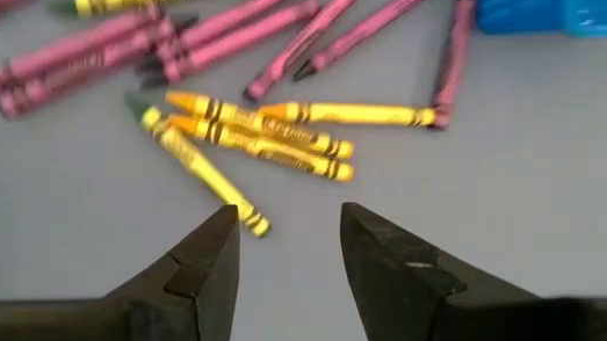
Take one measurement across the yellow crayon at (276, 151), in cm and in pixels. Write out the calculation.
Real span ~ 9.3 cm
Endpoints: (169, 119), (353, 174)
Apparent span = sqrt((353 - 169)**2 + (174 - 119)**2) = 192 px
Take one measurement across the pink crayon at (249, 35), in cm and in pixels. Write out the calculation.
Real span ~ 9.0 cm
Endpoints: (143, 84), (319, 4)
Apparent span = sqrt((319 - 143)**2 + (84 - 4)**2) = 193 px
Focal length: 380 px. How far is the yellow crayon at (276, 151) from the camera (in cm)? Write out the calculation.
Distance from the camera = focal length * real span / apparent span = 380 * 9.3 / 192 = 18.4 cm
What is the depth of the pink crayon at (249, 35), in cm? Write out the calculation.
Distance from the camera = focal length * real span / apparent span = 380 * 9.0 / 193 = 17.7 cm
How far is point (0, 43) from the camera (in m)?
0.158
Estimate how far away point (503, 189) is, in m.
0.215
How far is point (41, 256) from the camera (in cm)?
16.9
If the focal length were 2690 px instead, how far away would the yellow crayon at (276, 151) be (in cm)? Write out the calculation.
Distance from the camera = focal length * real span / apparent span = 2690 * 9.3 / 192 = 130.3 cm
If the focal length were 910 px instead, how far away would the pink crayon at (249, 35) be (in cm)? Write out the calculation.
Distance from the camera = focal length * real span / apparent span = 910 * 9.0 / 193 = 42.4 cm
